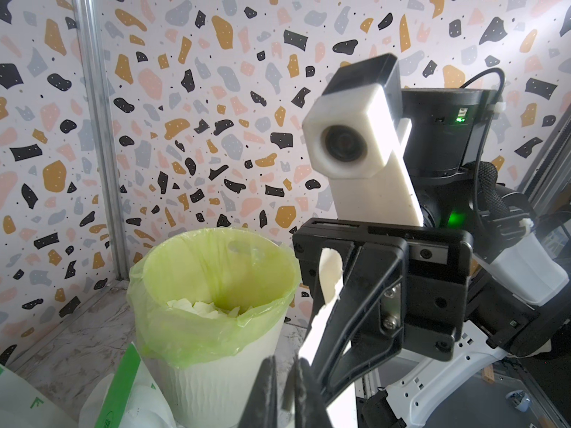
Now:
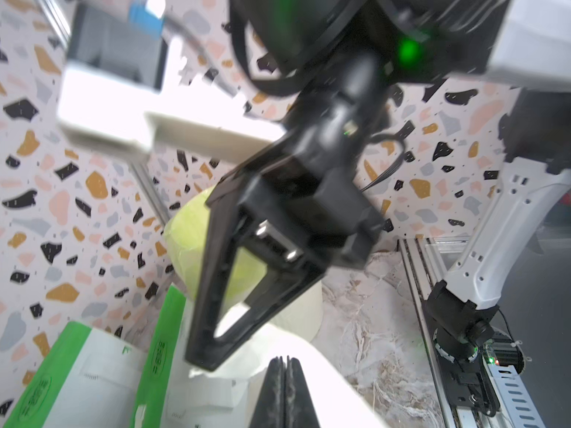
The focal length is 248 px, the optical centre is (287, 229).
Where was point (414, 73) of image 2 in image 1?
moved
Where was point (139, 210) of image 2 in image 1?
[91, 213]
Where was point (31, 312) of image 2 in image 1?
out of view
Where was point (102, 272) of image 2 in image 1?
[19, 274]
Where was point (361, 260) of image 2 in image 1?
moved
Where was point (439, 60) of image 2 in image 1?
moved
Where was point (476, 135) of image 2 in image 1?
hidden
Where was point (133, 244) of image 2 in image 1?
[70, 249]
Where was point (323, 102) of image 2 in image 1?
moved
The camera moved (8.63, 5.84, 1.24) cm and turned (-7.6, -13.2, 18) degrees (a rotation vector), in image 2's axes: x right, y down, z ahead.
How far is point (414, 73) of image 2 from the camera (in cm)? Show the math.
Same point in image 1: it moved, so can't triangulate
Estimated depth ≈ 15.8 cm
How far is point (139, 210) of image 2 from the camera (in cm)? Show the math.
Same point in image 1: (91, 213)
Lens distortion: small
Corrected for the turn = (91, 213) rotated by (7.6, 13.2, -18) degrees = (169, 230)
Disparity in x = 169 − 139 = 30 px
Pixels from centre = 169 − 287 = -118 px
Depth = (focal length × move right − pixels from centre × move ahead) / disparity = (248 × 8.63 − (-118) × 1.24) / 30 = (2140.24 − (-146.32)) / 30 = 2286.56 / 30 = 76.2 cm
